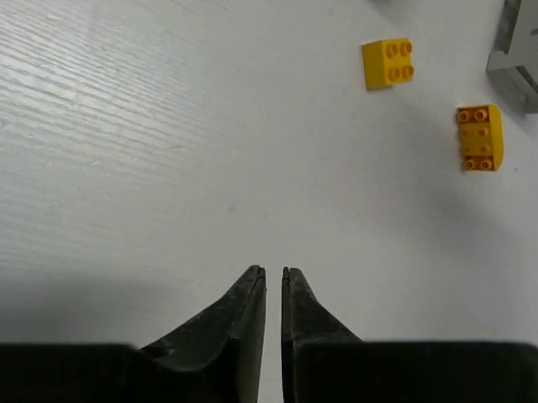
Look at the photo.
I'm about to grab the yellow lego at pixel x=387, y=56. How wide is it?
36 millimetres.
